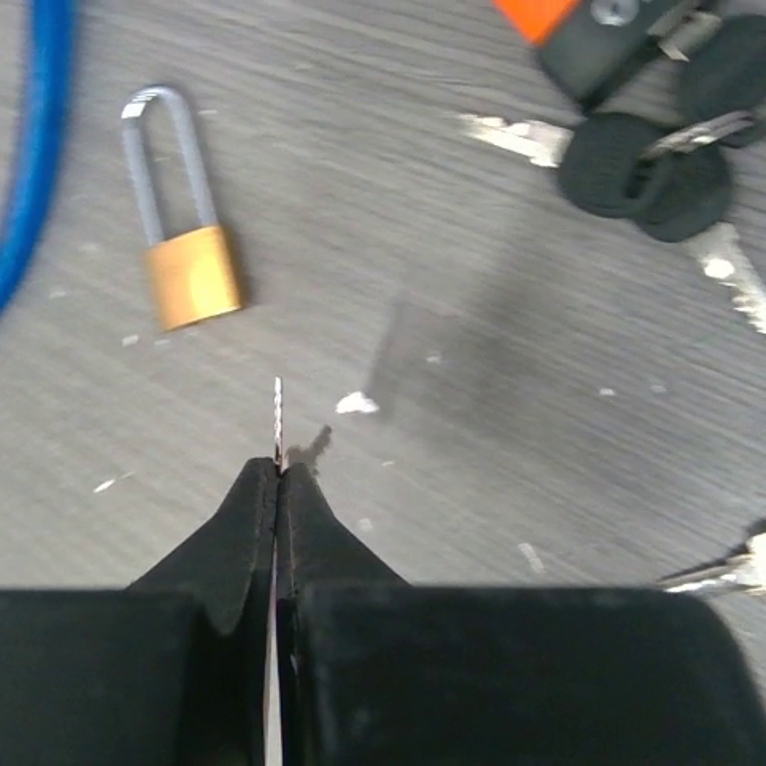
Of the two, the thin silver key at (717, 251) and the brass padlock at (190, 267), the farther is the brass padlock.
